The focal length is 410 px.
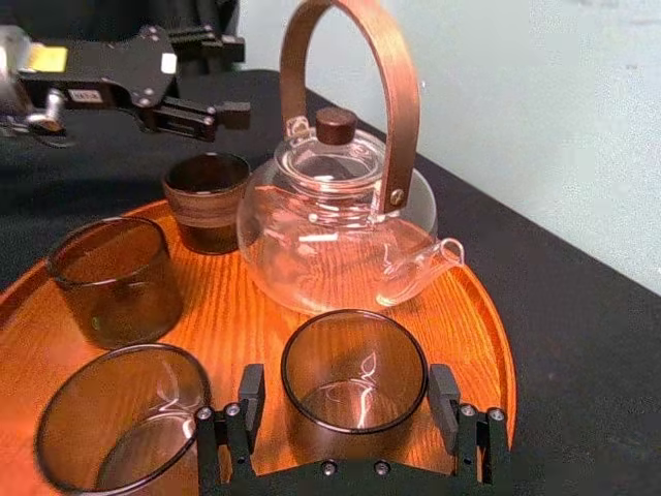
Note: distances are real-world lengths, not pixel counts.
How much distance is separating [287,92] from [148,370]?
0.660ft

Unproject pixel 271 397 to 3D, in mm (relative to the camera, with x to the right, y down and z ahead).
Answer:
(-35, 82, 231)

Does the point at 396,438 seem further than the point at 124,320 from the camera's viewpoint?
No

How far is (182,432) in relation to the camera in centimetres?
21.2

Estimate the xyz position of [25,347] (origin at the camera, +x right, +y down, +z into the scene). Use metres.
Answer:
(-0.194, 0.059, 0.254)

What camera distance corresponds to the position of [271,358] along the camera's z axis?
9.94 inches

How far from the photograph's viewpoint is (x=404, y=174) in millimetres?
217

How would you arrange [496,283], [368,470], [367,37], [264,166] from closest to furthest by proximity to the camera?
[368,470] < [367,37] < [264,166] < [496,283]

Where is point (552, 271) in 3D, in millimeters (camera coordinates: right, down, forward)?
(175, 14, 323)

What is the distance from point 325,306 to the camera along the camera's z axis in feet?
0.850

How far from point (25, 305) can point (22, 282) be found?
0.016 metres

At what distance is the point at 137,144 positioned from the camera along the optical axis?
0.504 metres

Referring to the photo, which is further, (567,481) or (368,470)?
(567,481)

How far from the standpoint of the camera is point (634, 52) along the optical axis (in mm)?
280

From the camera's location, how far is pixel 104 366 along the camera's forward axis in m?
0.178

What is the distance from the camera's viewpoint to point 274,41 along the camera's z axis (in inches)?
29.35

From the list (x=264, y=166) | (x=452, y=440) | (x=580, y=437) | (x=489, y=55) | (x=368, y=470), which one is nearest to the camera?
(x=368, y=470)

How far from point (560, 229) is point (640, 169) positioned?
0.273 feet

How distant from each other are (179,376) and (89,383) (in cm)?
3.8

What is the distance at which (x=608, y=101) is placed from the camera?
0.302 meters

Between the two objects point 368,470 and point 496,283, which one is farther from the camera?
point 496,283

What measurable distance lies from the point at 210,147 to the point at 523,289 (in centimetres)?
38.8

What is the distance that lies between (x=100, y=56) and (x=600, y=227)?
40.6 centimetres
